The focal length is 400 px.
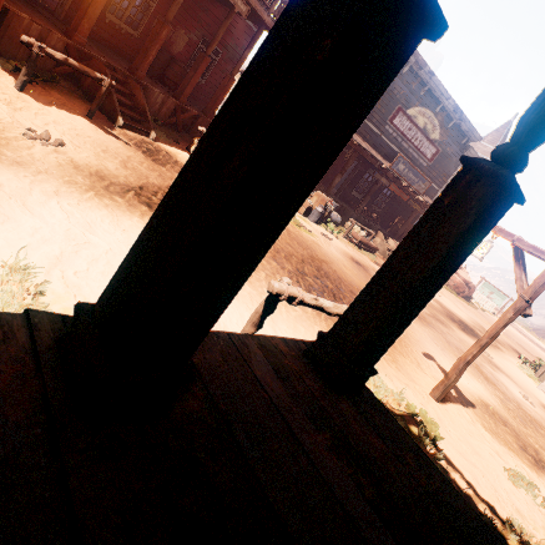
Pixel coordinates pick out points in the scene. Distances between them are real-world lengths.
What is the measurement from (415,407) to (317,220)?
10.5 meters

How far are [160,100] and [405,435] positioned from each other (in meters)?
11.8

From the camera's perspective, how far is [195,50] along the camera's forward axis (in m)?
15.0

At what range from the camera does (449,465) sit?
17.2 ft

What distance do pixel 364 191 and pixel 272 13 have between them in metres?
12.0

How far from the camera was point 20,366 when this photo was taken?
1363 millimetres

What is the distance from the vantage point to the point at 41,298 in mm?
3185

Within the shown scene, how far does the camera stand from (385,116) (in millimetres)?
19869

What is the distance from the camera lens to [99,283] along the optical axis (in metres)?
3.78

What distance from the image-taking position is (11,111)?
231 inches

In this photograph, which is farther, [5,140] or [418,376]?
[418,376]

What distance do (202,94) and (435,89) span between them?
12.2 metres

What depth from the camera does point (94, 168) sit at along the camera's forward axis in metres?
6.04

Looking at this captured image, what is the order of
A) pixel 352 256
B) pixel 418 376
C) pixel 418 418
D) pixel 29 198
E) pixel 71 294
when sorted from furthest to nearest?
1. pixel 352 256
2. pixel 418 376
3. pixel 418 418
4. pixel 29 198
5. pixel 71 294

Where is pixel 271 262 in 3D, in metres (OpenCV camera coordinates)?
(-0.02, -0.23, 7.76)

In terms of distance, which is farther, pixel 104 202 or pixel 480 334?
pixel 480 334

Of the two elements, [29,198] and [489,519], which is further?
[489,519]

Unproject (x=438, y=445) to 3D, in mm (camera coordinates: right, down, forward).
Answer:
(2231, 2288, 5557)

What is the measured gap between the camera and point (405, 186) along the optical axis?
827 inches

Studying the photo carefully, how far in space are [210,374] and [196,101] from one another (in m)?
17.2

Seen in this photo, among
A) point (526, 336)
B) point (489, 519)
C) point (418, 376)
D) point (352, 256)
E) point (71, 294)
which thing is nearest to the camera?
point (71, 294)

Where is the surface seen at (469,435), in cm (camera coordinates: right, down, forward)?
(316, 257, 660)

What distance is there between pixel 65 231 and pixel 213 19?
14103mm
